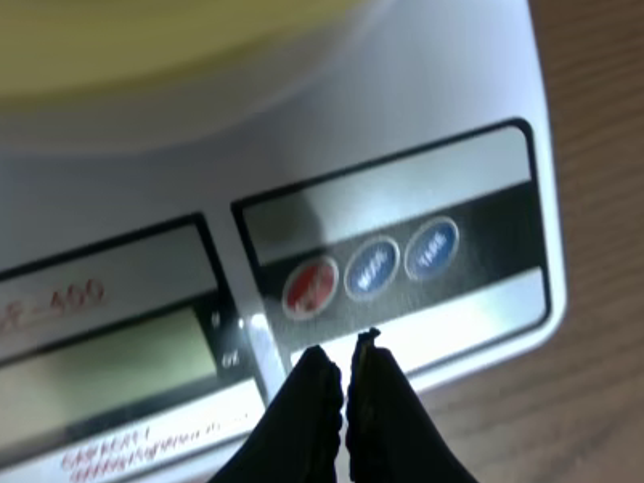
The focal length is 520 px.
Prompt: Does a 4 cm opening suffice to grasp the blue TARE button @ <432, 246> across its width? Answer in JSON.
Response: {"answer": true}

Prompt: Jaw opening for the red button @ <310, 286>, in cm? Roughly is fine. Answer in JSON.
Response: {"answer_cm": 1}

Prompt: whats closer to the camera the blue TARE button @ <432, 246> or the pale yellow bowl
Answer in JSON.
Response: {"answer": "pale yellow bowl"}

